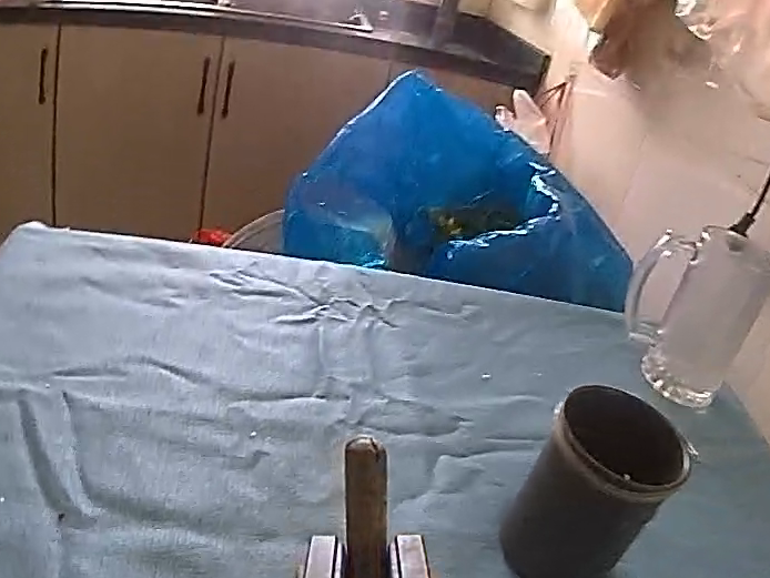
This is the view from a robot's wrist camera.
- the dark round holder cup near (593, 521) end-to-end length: 0.125m
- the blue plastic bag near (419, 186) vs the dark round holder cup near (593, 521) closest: the dark round holder cup
